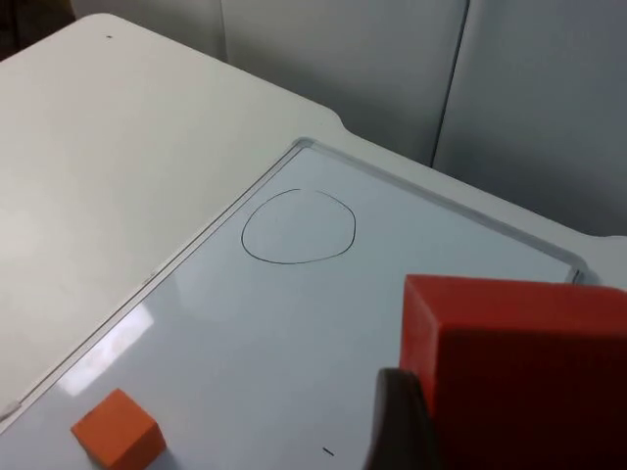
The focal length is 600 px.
Wider than 7 cm? I mean the hand-drawn circle at (304, 225). Answer: yes
which one closer to camera, the glossy whiteboard at (253, 352) or the matte orange cube at (120, 436)? Tell me briefly. Answer: The closer one is the matte orange cube.
